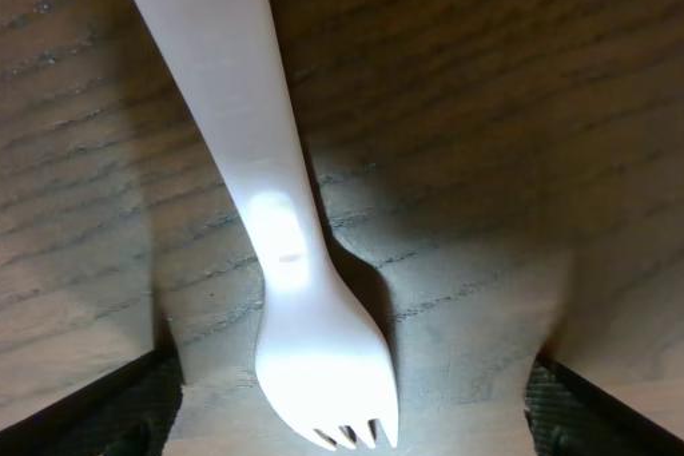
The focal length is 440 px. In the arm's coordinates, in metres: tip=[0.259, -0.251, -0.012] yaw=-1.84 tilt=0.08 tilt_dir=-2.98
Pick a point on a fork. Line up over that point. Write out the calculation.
Fork: pixel (325, 377)
Where the gripper would land: (349, 390)
Offset right in the picture: about -0.005 m
Offset up in the picture: about 0.009 m
Picture right, in the arm's axes = (cos(yaw), sin(yaw)) = (cos(-1.84), sin(-1.84)) = (-0.266, -0.964)
Picture up, in the arm's axes = (-sin(yaw), cos(yaw)) = (0.964, -0.266)
Move = offset right * picture right + offset up * picture up = -0.005 * (-0.266, -0.964) + 0.009 * (0.964, -0.266) = (0.010, 0.002) m
Goal = tip + move = (0.259, -0.251) + (0.010, 0.002) = (0.269, -0.249) m
Length of the move = sqrt(0.010^2 + 0.002^2) = 0.010 m
Lined up before the move (within 0.02 m)? 0.010 < 0.02, so yes
